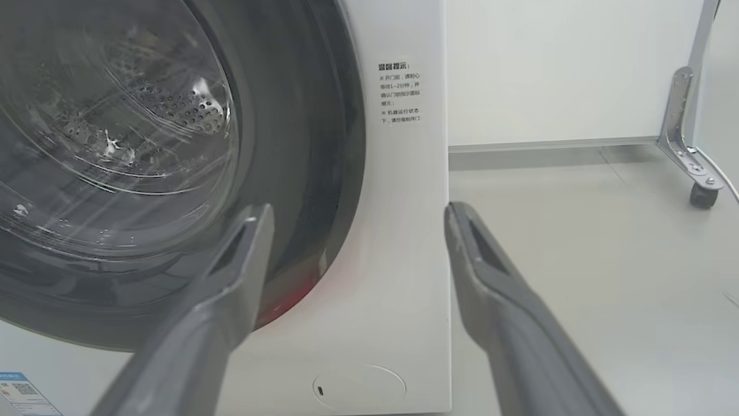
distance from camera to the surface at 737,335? 634 millimetres
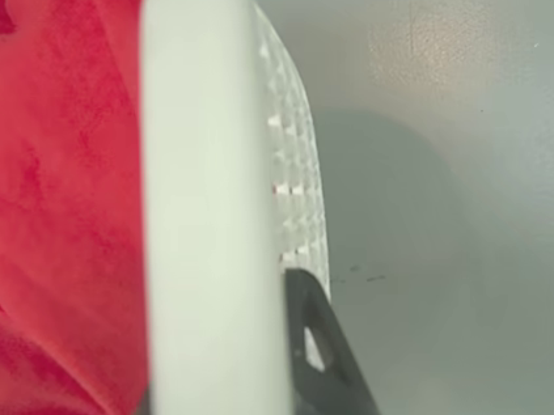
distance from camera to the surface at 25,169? 137 millimetres
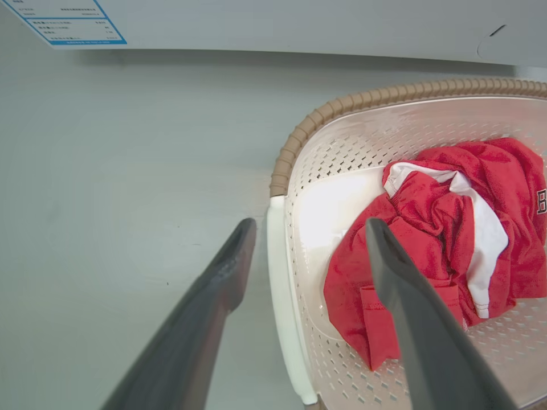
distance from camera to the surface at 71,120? 309 millimetres
